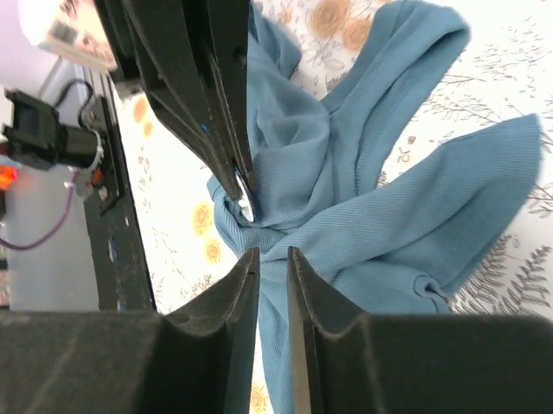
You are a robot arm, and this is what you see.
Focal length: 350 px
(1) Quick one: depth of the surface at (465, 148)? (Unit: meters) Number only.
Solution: 0.22
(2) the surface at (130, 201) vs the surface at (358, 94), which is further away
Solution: surface at (130, 201)
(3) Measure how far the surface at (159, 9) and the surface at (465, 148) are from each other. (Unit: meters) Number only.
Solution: 0.19
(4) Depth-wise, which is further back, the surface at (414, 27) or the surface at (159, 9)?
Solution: surface at (414, 27)
